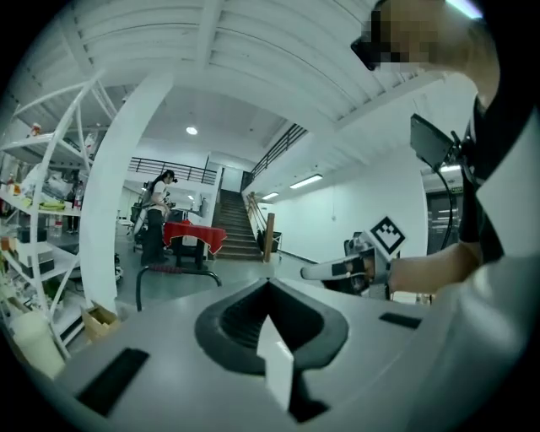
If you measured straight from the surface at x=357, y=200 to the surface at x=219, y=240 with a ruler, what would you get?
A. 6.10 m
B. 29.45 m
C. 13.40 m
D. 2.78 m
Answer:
D. 2.78 m
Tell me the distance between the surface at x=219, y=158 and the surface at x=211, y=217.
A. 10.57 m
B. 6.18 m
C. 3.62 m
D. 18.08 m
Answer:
B. 6.18 m
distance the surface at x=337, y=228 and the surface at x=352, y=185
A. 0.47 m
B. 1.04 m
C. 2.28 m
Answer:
B. 1.04 m
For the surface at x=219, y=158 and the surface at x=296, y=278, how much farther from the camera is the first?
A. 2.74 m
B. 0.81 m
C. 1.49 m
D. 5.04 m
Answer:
D. 5.04 m
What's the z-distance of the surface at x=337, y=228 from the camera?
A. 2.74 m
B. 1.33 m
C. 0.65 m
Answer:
A. 2.74 m
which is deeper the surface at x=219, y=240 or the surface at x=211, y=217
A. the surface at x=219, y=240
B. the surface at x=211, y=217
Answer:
B. the surface at x=211, y=217
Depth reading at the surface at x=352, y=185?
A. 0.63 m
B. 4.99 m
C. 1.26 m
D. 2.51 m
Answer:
D. 2.51 m
